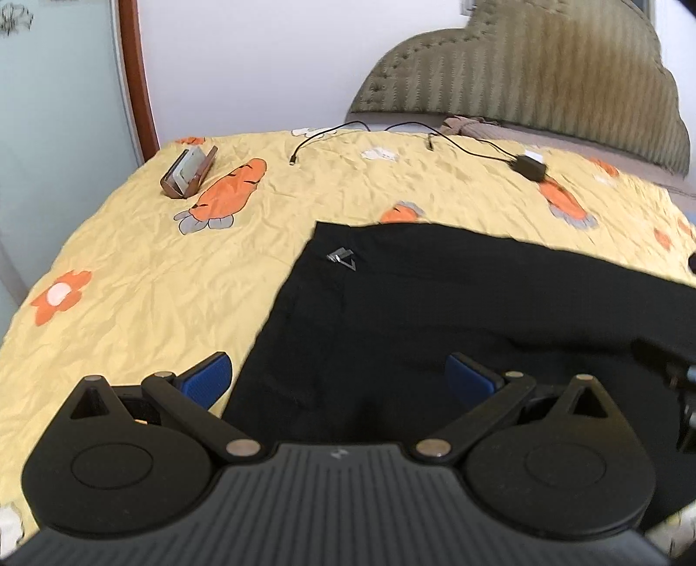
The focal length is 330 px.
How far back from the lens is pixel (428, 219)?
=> Roughly 41.5 cm
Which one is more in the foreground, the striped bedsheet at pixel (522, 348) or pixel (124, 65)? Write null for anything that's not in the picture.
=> null
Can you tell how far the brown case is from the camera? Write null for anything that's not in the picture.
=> Roughly 48.7 cm
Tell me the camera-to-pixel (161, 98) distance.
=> Roughly 89.0 cm
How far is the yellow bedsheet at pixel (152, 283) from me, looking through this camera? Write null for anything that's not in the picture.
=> Roughly 31.8 cm
